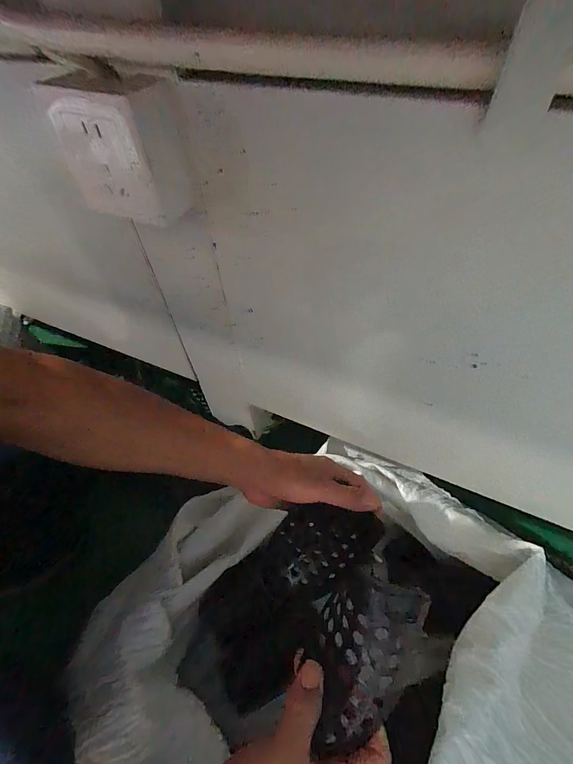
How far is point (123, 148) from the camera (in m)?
0.246
